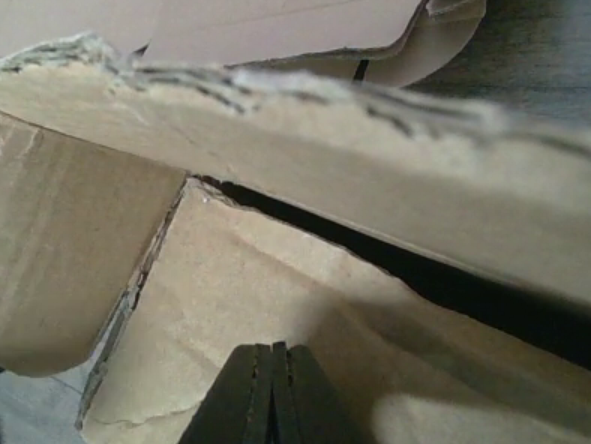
The distance from the camera to the surface at (123, 221) is 0.115 metres.
Given the surface at (471, 98) and the surface at (36, 149), the farther one from the lens is the surface at (471, 98).
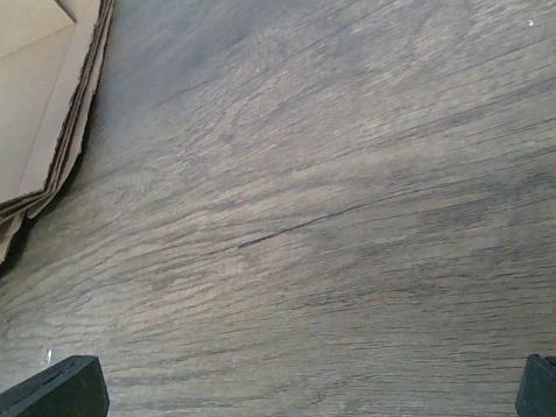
The distance from the camera to the surface at (112, 408) is 0.263 metres.
Given the surface at (49, 319) and the surface at (539, 210), the farther one from the lens is the surface at (49, 319).
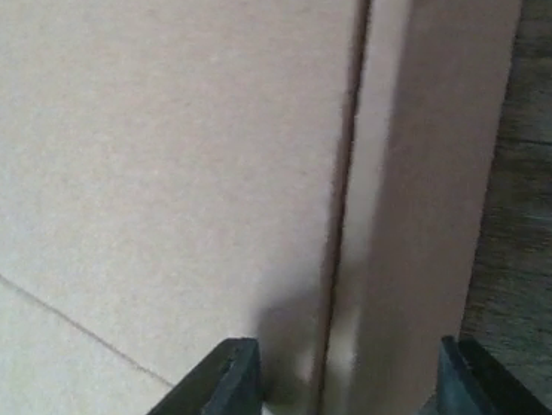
The distance from the camera to the surface at (493, 396) is 0.072 metres.
Given the surface at (201, 402) and the surface at (103, 125), the farther one from the lens is the surface at (103, 125).
